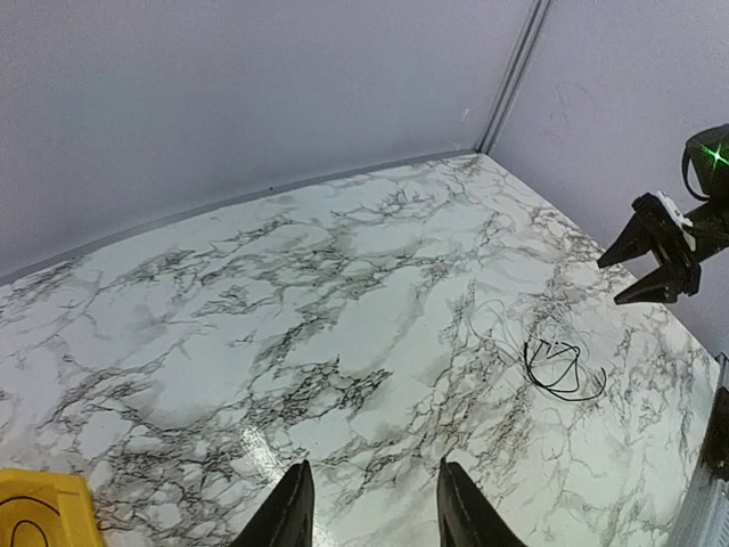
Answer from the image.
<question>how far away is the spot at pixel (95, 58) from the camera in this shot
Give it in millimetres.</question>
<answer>283 mm</answer>
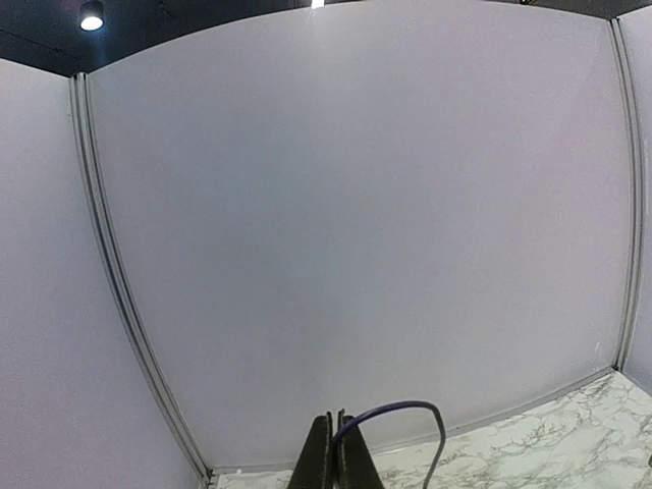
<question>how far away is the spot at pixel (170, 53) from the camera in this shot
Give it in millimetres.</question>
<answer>509 mm</answer>
